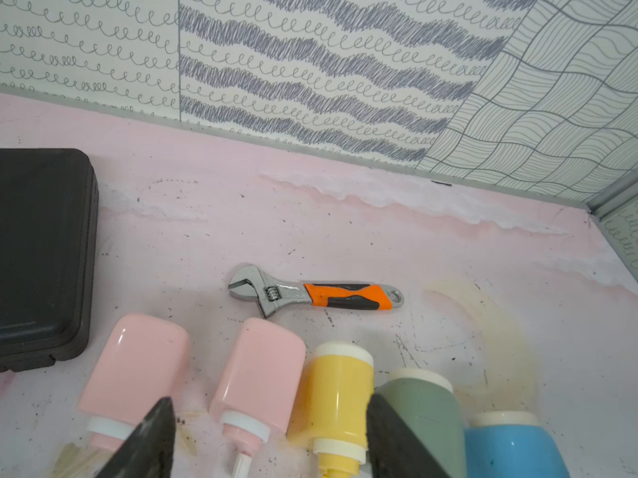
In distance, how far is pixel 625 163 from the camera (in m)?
0.64

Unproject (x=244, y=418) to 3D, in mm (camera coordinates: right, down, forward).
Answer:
(-50, 110, 200)

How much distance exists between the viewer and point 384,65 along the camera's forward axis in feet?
1.46

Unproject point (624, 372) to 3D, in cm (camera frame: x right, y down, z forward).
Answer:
(37.1, 15.5, 45.0)

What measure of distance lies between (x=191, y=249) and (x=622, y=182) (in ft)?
2.55

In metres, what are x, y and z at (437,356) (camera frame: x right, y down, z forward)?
(0.126, 0.121, 0.370)

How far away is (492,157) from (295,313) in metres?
0.46

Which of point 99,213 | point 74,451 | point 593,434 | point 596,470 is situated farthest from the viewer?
point 593,434

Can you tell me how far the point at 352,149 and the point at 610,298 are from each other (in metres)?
0.43

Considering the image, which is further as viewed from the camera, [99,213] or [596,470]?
[596,470]

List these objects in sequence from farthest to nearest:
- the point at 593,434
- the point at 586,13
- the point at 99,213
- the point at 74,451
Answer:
the point at 586,13, the point at 593,434, the point at 99,213, the point at 74,451

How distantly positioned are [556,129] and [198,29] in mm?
564

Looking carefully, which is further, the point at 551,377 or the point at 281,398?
the point at 551,377

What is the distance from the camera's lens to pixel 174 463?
23.0cm

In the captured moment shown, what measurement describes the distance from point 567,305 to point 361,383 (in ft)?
1.31

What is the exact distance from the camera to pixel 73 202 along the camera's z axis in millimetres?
248

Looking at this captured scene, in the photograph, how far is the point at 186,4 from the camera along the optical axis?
0.35 metres

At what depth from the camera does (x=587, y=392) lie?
412 mm

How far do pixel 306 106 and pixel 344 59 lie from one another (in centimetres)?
8.0

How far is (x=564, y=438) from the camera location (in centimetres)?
36.6

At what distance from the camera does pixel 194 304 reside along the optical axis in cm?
30.3

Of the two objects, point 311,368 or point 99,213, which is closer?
point 311,368

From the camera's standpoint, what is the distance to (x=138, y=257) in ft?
1.01
